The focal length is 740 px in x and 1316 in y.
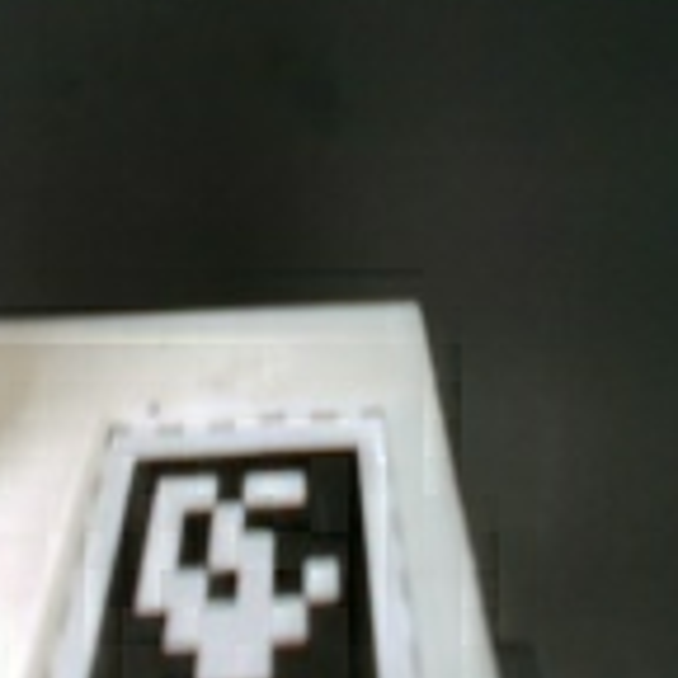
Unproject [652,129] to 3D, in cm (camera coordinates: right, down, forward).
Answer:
(5.6, -2.1, 13.3)

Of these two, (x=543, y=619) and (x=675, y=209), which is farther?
(x=543, y=619)

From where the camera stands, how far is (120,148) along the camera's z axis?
130mm

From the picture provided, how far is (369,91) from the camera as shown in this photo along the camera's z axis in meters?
0.13

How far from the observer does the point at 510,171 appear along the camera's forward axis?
134 millimetres

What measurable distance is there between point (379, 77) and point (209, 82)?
2.9 cm

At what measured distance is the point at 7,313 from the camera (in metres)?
0.14

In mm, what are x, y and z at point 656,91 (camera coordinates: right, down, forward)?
(56, -24, 132)

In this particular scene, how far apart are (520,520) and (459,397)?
2.1 cm

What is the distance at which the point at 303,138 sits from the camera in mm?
131

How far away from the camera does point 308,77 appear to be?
12.8 centimetres

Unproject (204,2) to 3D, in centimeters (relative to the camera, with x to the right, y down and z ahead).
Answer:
(-2.3, -3.2, 12.4)

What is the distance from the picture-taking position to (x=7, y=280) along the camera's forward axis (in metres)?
0.13

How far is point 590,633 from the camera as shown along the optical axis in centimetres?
15.9

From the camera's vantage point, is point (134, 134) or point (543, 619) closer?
point (134, 134)

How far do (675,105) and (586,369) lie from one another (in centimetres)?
3.1

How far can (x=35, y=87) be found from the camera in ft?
0.41

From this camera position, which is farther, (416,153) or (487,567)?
(487,567)

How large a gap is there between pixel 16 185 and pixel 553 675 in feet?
0.40

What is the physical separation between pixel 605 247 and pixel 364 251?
44mm
